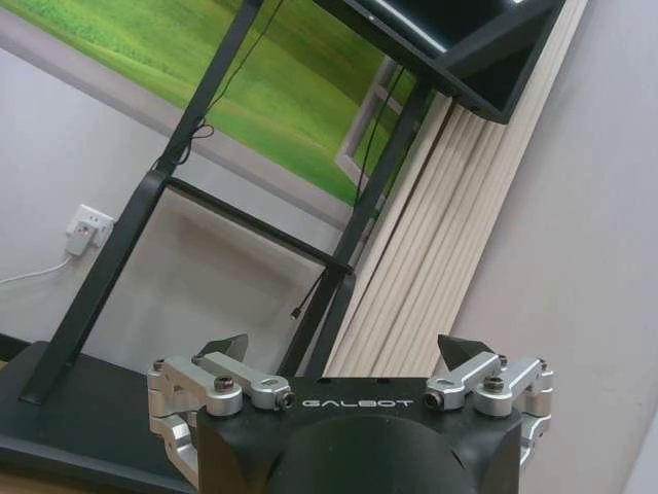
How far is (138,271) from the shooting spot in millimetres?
1079

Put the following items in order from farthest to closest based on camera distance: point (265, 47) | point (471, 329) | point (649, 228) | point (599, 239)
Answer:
1. point (471, 329)
2. point (265, 47)
3. point (599, 239)
4. point (649, 228)

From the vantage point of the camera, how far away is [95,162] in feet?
3.326

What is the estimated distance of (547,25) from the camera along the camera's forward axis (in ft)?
3.668

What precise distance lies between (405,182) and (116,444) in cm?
94.8

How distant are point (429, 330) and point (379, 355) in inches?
6.84

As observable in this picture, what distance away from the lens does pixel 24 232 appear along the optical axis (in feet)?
3.209

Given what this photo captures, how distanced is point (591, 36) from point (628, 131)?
1.552 ft

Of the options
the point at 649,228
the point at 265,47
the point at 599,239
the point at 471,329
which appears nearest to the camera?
the point at 649,228

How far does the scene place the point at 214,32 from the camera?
107.4 centimetres

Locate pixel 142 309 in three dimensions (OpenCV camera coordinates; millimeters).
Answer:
(-491, 156, 1092)

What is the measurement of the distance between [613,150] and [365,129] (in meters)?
0.686

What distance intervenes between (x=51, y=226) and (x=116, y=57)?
455 millimetres

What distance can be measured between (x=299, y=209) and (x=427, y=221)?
1.254 feet

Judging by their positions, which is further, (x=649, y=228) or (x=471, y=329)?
(x=471, y=329)

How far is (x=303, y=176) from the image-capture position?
1.203 meters

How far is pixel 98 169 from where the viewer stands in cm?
101.8

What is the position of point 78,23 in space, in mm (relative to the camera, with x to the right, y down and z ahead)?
(-593, -556, 969)

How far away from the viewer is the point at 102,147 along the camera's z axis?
1.015 metres

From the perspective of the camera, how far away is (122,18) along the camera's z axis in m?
0.999

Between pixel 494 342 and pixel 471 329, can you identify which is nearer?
pixel 494 342

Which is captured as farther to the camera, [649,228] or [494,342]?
[494,342]

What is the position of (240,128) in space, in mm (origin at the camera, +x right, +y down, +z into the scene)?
(-233, -346, 1125)
